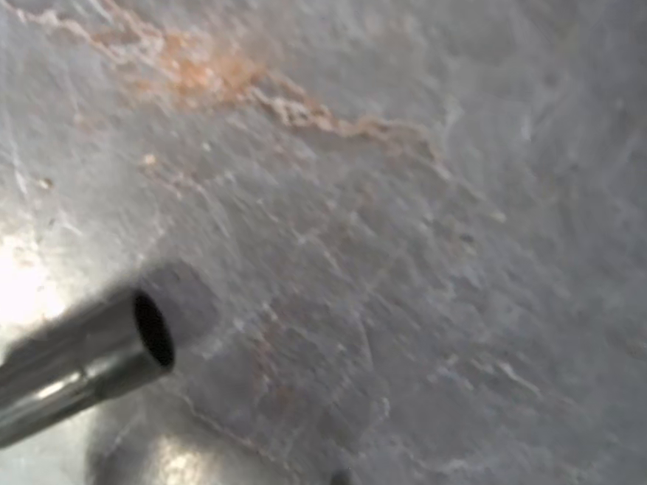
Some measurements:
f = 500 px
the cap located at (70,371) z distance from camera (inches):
3.0
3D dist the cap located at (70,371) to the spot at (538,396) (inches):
3.2
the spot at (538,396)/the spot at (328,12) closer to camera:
spot at (328,12)
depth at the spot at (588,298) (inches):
3.8
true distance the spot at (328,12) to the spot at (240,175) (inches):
1.1
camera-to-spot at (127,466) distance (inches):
3.6
